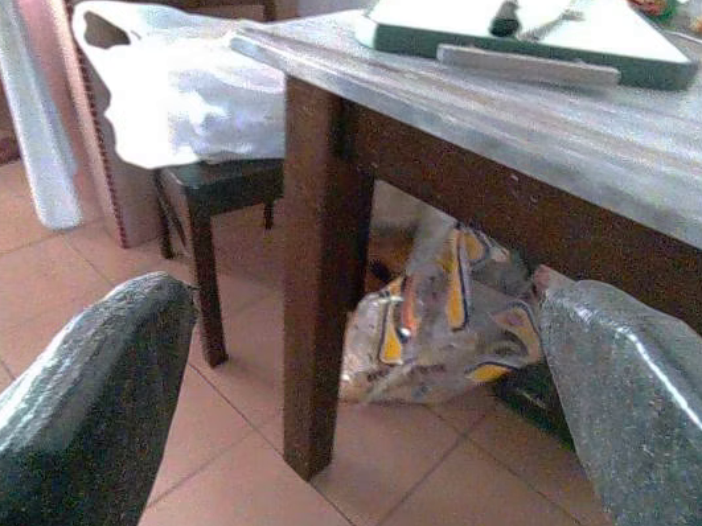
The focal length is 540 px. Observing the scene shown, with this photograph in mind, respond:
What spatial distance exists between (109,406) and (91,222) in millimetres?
1524

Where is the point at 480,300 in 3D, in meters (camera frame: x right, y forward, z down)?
(0.220, 0.924, 0.064)

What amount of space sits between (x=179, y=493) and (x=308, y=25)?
753 mm

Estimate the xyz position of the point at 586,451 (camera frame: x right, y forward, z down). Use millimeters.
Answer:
(38, 87, 30)

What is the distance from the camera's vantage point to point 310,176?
54.7 centimetres

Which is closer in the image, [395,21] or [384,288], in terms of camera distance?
[395,21]

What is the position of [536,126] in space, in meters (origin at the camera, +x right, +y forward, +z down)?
(0.120, 0.355, -0.089)

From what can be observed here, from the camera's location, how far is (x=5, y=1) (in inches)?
43.43

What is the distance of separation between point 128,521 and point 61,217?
4.906ft

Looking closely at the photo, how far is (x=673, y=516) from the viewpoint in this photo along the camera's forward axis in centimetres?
6.6

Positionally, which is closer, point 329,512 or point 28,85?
point 329,512

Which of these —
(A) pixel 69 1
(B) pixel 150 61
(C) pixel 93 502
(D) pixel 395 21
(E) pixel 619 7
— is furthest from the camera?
(A) pixel 69 1

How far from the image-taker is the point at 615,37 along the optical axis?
0.48 metres

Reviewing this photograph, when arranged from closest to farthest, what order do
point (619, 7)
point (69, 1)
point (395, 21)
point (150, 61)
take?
point (395, 21) < point (619, 7) < point (150, 61) < point (69, 1)

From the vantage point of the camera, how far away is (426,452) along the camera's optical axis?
97.8 centimetres

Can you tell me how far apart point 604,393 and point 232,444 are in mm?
965

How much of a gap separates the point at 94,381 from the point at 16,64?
4.523 feet

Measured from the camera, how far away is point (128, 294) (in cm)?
8.3

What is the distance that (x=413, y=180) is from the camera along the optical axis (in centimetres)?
47.4

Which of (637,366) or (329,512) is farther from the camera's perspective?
(329,512)

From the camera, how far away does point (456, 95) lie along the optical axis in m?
0.39

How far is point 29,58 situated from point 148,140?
554 millimetres

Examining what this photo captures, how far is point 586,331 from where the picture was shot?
85 millimetres
